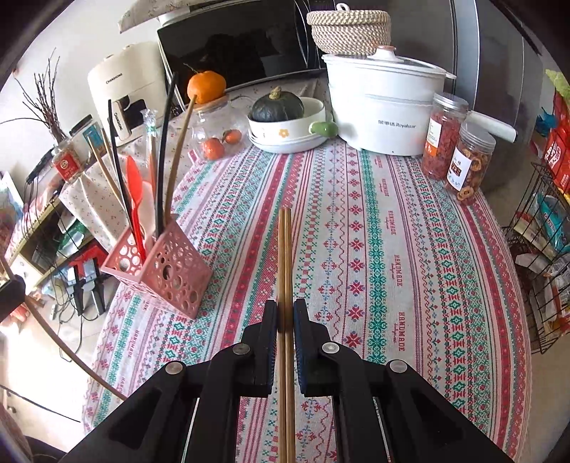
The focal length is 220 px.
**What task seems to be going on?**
A gripper seems to be handling long wooden sticks, perhaps chopsticks, above a table.

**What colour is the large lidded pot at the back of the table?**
White

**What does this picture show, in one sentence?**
A table with a striped, floral-patterned cloth holds a utensil holder, a pot, jars and squashes, while a gripper holds a pair of long wooden sticks over it.

**At what distance from the camera does the dark squash at x=278, y=106 appear? Reply in plain English.**
Its depth is about 33.0 centimetres.

